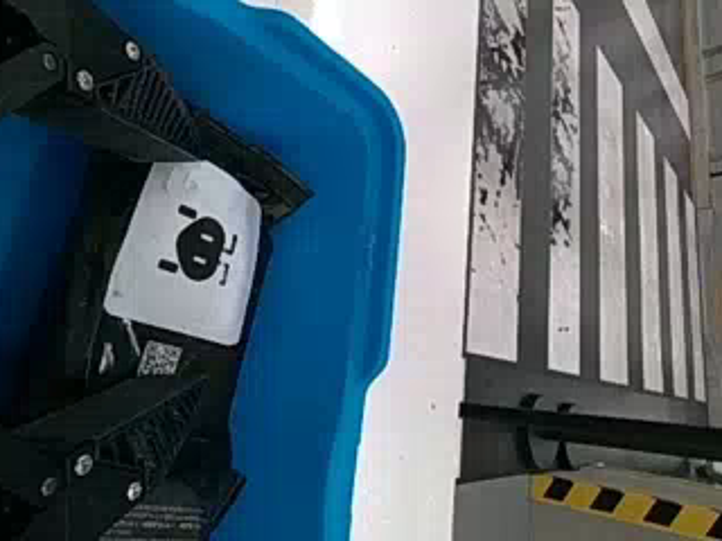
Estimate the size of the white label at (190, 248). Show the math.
Physical size ≈ 6.6 cm
Endpoints: (169, 330), (212, 164)
Size in pixels = √((212 - 169)² + (330 - 164)²) = 171 px
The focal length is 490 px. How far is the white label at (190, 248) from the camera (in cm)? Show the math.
Depth = focal length × physical size / size in pixels = 490 × 6.6 / 171 = 18.9 cm
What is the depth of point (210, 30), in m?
0.165
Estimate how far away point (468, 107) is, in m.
0.411
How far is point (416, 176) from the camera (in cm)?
34.7
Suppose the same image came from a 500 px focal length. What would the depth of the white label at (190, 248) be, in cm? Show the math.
Depth = focal length × physical size / size in pixels = 500 × 6.6 / 171 = 19.3 cm
